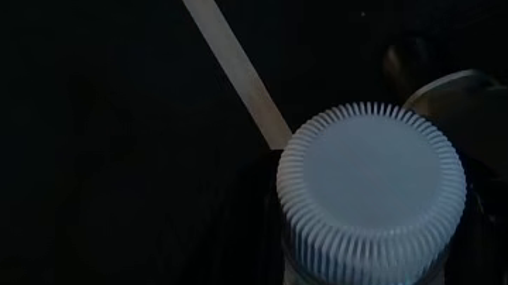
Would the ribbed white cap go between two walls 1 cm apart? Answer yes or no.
no
